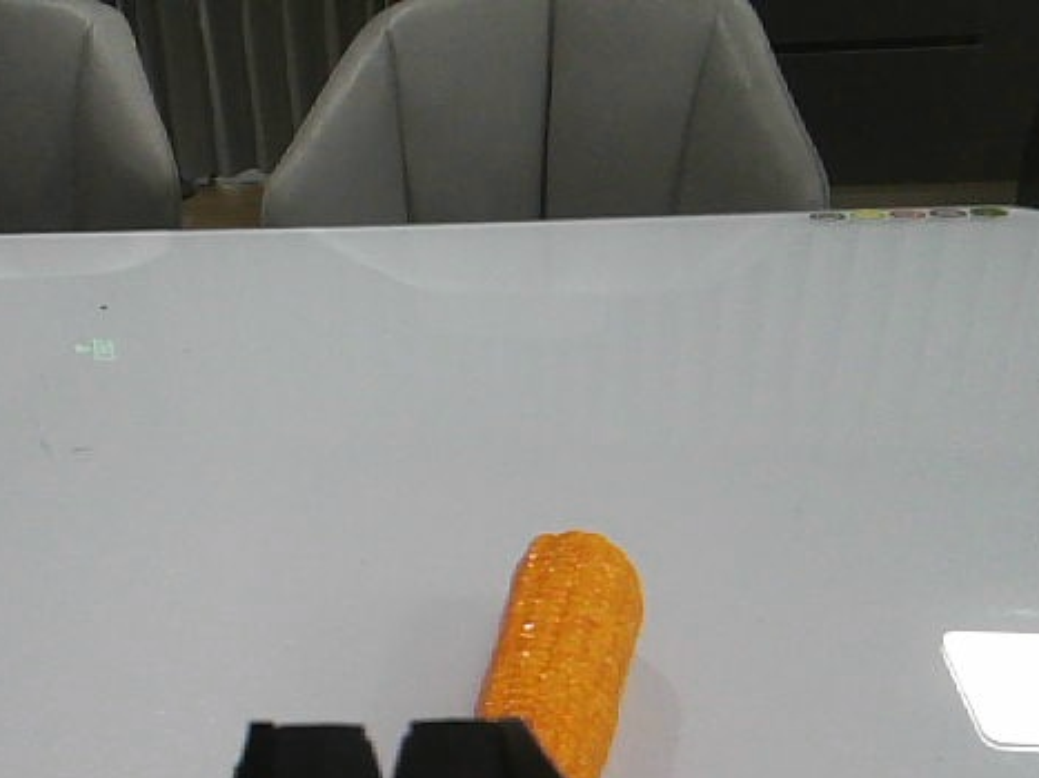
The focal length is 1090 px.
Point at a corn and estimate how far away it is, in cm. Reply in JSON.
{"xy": [568, 643], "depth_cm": 33.3}
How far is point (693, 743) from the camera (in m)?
0.35
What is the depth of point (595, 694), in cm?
32.5
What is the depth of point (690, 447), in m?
0.52
